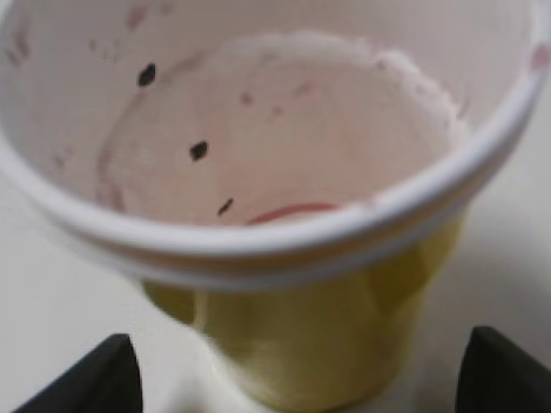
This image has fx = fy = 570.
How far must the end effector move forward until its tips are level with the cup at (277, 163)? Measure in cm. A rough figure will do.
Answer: About 2 cm.
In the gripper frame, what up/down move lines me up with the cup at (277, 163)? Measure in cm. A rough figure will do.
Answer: Up by 4 cm.
